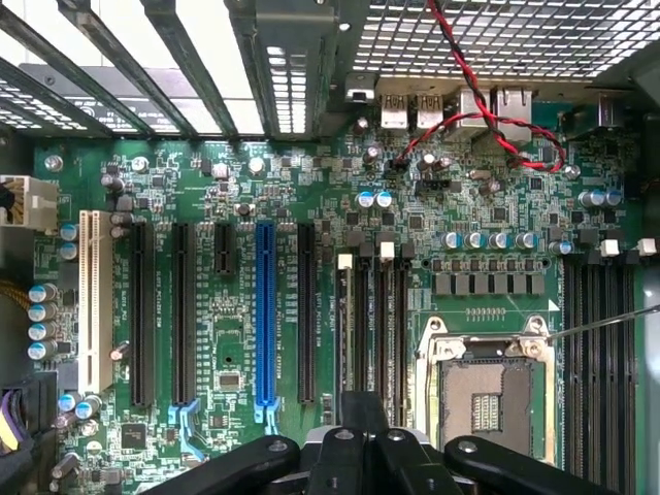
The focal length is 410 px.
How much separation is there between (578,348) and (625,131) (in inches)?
4.87

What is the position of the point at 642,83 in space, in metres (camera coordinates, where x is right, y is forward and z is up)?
(0.135, 0.172, 0.073)

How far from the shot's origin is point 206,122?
0.186 metres

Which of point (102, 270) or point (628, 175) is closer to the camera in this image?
point (102, 270)

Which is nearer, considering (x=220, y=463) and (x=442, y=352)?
(x=220, y=463)

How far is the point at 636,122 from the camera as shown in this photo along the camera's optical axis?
0.224 meters

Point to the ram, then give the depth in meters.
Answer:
(345, 330), 0.207 meters

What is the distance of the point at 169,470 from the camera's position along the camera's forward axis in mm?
204

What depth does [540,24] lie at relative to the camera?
5.47 inches

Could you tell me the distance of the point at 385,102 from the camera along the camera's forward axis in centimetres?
19.8

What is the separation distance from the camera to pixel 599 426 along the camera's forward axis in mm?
219

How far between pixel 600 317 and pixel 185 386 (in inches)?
8.72

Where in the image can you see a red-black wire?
(485,114)

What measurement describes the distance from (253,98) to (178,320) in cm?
11.1

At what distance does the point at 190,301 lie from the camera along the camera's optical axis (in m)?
0.204

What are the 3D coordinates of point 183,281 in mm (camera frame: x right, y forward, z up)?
(-71, 198, -14)

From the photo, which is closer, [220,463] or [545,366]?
[220,463]

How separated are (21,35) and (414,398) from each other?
8.43 inches

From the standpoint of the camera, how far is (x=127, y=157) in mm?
205
